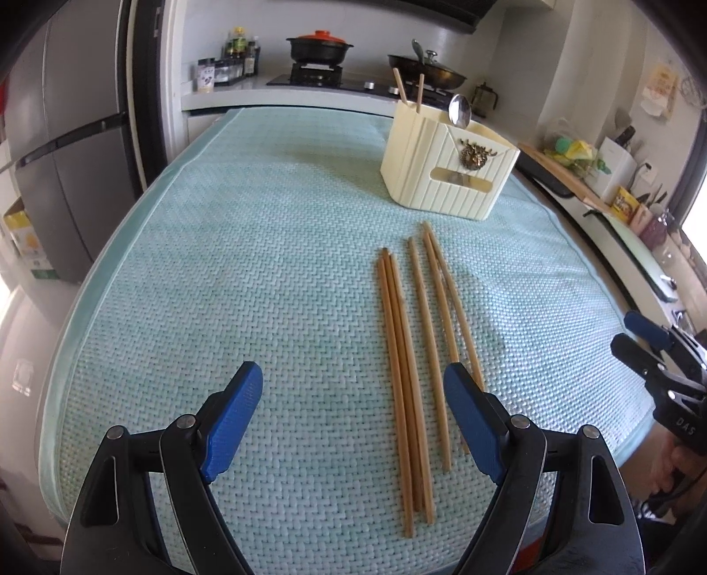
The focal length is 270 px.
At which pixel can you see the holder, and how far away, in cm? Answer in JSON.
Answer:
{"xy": [446, 168], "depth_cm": 29.7}

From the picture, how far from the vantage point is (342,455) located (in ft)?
0.473

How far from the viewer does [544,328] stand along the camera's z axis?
246mm

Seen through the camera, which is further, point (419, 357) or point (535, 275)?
point (535, 275)

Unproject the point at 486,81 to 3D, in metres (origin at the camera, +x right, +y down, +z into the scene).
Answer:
(0.698, -1.092, 0.963)

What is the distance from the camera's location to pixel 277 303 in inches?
8.35

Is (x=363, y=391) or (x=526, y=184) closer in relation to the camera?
(x=363, y=391)

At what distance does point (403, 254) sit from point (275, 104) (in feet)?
2.127

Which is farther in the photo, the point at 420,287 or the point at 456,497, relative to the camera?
the point at 420,287

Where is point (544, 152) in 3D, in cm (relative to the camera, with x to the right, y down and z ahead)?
(78.1, -56.6, 78.9)

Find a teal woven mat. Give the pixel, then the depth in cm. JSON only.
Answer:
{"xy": [265, 266], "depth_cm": 23.5}

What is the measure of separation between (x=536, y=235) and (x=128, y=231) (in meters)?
0.604

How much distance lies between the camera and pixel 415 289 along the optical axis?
0.247 meters

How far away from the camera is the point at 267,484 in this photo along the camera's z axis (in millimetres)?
124

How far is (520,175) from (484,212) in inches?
19.27

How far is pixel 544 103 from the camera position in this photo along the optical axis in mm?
671

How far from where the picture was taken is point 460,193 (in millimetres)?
326

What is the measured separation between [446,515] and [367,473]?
0.061 meters

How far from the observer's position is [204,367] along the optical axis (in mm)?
164
